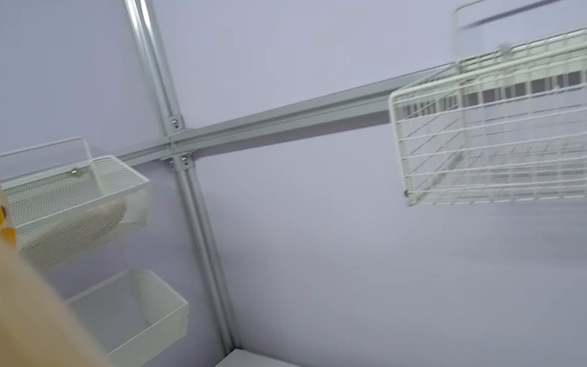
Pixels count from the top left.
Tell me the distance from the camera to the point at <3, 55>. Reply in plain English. That's 0.545 m.
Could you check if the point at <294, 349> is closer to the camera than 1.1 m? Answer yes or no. Yes.
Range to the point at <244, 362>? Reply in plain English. Around 0.711 m.
